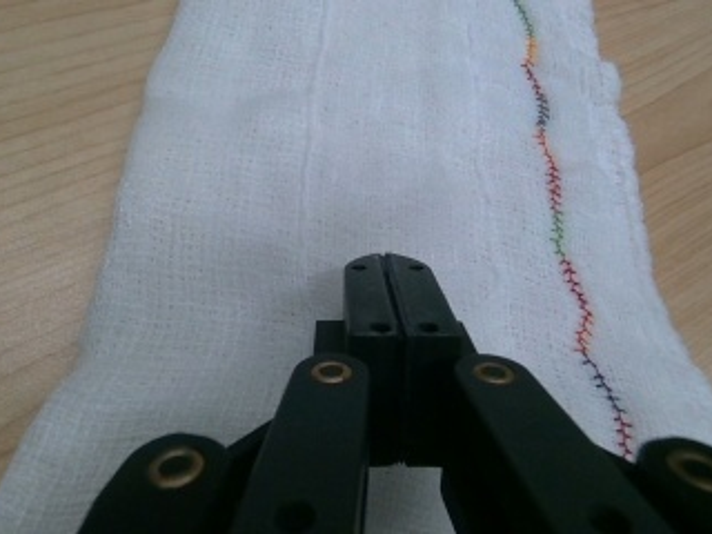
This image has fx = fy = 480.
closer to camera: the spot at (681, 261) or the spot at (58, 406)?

spot at (58, 406)

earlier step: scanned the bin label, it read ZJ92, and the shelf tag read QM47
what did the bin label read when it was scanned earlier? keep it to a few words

it read ZJ92

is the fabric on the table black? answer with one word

white

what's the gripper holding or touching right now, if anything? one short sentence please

the gripper's jaws are closed together with nothing visible held between them.

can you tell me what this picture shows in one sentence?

a closed black gripper is over a white cloth with a line of multicolored stitching, laid on a light wood-grain surface.

